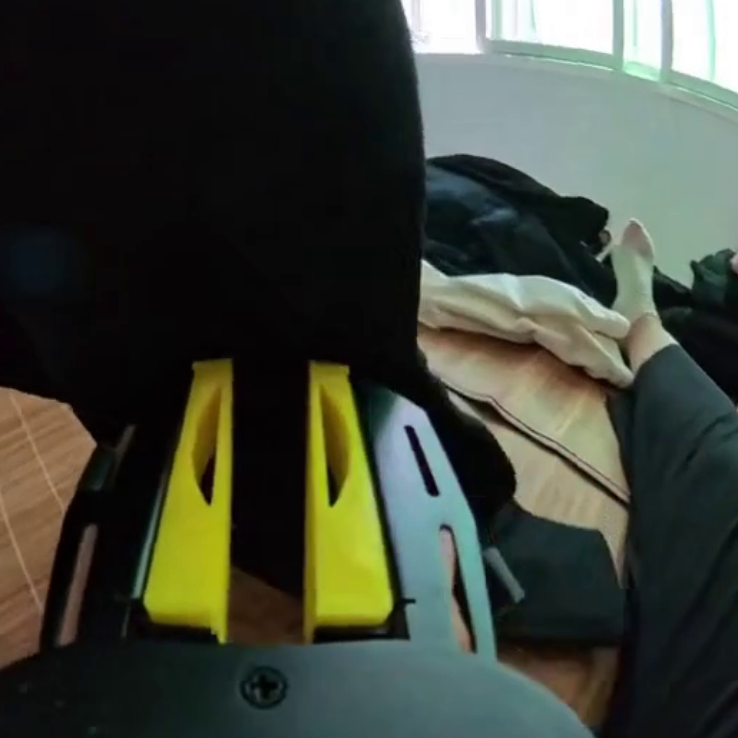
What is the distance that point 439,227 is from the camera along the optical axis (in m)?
1.030

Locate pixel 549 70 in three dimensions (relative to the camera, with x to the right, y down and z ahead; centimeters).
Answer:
(108.2, -156.9, 180.0)

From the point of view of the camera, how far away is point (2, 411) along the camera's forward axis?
0.479 meters

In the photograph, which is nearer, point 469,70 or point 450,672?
point 450,672

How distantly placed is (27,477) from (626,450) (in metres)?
0.810

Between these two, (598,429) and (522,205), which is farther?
(522,205)

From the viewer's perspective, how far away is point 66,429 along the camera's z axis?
489 mm

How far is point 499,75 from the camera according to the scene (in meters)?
1.907

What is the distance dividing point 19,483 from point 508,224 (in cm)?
111.8

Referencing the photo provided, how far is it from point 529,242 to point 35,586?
1.100 metres

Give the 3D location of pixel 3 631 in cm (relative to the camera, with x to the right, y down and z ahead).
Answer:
(-35.6, 28.2, 24.8)

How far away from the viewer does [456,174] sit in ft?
3.913

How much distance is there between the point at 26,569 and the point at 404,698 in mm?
502

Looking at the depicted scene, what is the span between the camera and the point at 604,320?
26.53 inches

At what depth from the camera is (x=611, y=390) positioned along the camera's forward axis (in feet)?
2.013

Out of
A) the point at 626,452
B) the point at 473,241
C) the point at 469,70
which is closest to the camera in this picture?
the point at 626,452

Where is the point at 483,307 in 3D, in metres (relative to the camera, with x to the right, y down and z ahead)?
(0.191, -0.099, 0.666)

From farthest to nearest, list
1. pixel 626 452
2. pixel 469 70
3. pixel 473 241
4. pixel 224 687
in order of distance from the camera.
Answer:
pixel 469 70, pixel 473 241, pixel 626 452, pixel 224 687

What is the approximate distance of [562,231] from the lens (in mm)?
1010

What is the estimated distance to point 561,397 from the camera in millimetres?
589

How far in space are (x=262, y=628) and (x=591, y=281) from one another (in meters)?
0.904

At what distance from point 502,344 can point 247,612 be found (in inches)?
21.68
